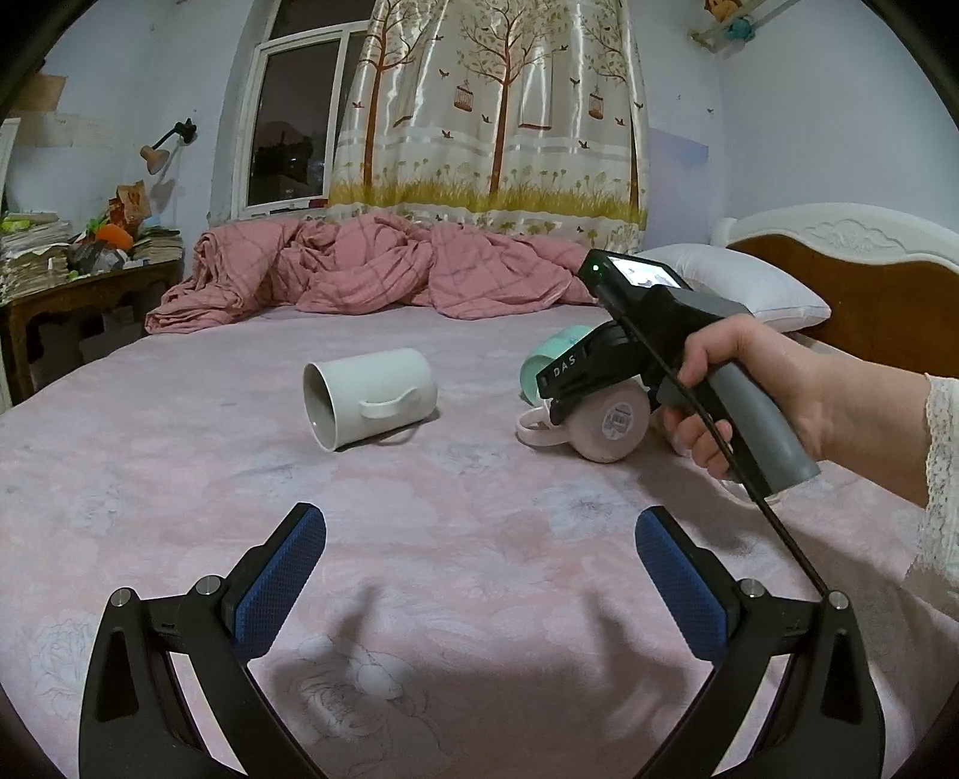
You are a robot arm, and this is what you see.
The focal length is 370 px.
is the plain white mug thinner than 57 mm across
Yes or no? No
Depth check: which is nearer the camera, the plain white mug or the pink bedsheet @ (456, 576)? The pink bedsheet
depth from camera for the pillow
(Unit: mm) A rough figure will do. 757 mm
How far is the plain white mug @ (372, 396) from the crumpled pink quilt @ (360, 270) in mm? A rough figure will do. 738 mm
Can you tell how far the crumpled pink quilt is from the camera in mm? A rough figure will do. 910 mm
